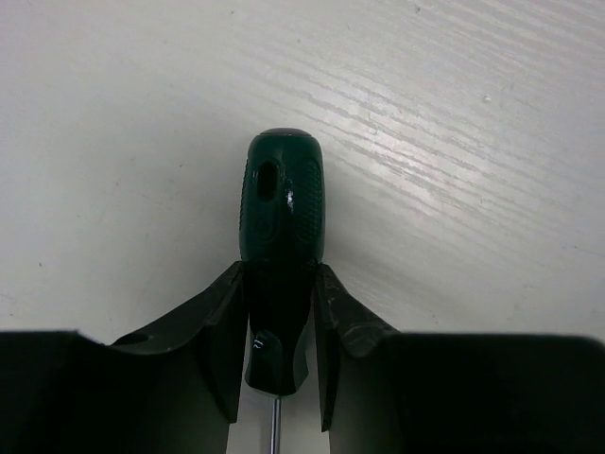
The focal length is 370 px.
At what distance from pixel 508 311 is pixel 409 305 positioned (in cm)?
3.9

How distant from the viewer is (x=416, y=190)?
0.467ft

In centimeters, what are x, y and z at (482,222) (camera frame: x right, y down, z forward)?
(7.2, -0.3, 14.2)

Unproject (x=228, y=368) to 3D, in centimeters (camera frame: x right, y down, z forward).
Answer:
(-1.7, 3.4, 9.3)

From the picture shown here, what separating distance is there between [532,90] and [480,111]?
1.9 centimetres

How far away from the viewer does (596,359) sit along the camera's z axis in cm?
3.3

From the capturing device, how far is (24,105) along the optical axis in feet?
0.486

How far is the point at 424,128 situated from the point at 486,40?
0.122ft

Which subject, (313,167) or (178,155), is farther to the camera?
(178,155)

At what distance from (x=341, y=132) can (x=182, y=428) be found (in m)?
0.111

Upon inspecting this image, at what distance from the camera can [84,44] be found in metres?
0.143

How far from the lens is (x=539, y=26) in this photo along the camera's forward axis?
0.131m

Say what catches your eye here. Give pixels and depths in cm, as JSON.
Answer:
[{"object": "screwdriver", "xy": [281, 194], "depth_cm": 11.8}]

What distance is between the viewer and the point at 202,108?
0.470 ft

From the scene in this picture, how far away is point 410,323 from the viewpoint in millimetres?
150

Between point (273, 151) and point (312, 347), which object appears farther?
point (312, 347)

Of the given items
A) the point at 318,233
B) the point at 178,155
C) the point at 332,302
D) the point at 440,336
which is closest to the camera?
the point at 440,336

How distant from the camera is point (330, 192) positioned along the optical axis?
14.5 centimetres
